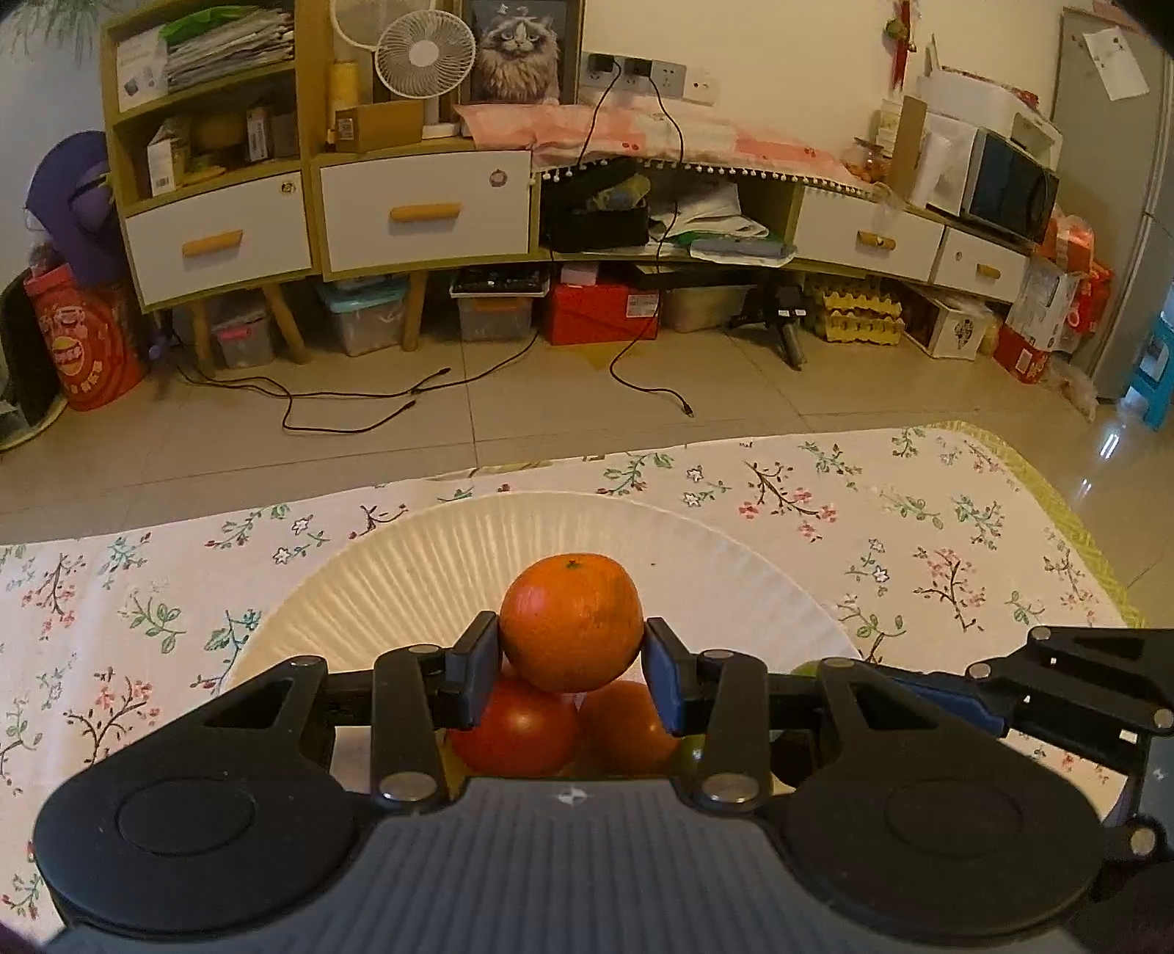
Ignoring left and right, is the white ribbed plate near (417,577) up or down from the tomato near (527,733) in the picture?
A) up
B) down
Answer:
A) up
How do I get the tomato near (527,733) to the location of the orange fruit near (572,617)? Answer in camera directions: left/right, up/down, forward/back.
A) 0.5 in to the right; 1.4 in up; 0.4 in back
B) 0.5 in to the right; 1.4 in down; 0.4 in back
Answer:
A) 0.5 in to the right; 1.4 in up; 0.4 in back
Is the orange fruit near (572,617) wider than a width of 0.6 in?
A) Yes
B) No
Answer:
A) Yes
